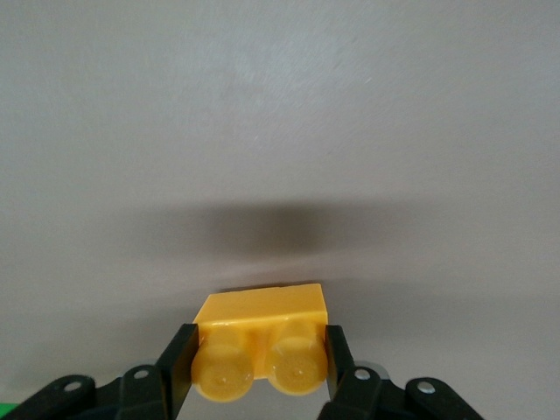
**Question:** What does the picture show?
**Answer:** A black robotic gripper has a yellow studded block between its fingers, with a plain, shadowed grey surface behind and a bit of green at the lower left edge.

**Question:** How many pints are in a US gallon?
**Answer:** There are 8 US pints in a US gallon.

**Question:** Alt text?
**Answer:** A yellow toy brick with two round studs sits between black gripper fingers against a plain grey surface.

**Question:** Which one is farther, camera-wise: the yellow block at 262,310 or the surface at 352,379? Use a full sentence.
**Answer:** Seen from the camera, of the yellow block at 262,310 and the surface at 352,379 the further one is the yellow block at 262,310.

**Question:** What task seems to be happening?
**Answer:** The gripper seems to be picking up or placing a toy building brick.

